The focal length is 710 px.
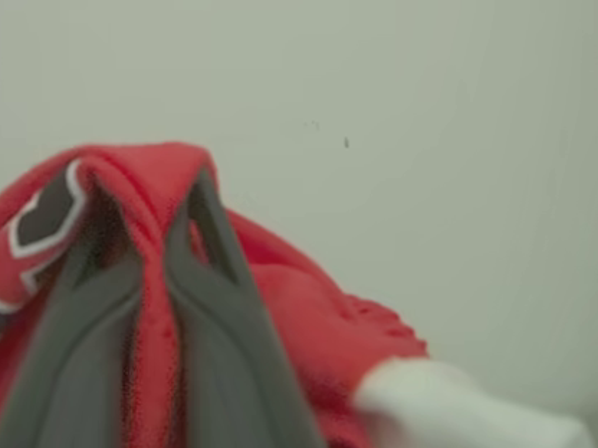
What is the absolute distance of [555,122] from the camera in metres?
0.645

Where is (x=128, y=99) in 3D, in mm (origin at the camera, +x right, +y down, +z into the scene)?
(-108, -81, 449)

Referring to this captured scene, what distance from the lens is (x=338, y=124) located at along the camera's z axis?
0.538 meters

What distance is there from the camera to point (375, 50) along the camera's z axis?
53.2cm

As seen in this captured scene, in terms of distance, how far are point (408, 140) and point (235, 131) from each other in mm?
147

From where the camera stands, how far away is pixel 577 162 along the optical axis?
673mm

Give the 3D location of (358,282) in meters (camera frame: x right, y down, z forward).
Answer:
(0.045, 0.044, 0.598)

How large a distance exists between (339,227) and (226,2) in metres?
0.199

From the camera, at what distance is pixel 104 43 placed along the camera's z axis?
42.9 cm

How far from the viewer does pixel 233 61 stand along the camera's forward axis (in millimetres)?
478

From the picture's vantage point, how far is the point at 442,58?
1.848ft

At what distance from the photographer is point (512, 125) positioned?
0.622 meters

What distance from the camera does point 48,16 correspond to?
40.5cm

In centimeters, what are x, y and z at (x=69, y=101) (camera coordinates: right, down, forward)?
(-14.2, -7.8, 42.9)

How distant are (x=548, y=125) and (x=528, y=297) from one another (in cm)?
15.8
